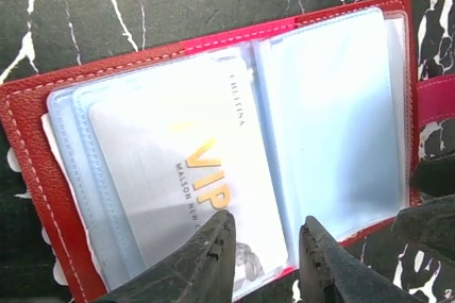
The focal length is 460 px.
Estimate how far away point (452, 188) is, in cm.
20.5
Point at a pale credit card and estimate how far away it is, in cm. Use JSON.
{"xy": [179, 133], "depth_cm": 15.0}
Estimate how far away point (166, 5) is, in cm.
14.7
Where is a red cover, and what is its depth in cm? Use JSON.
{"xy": [451, 98], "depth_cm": 21.4}
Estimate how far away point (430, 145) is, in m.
0.230
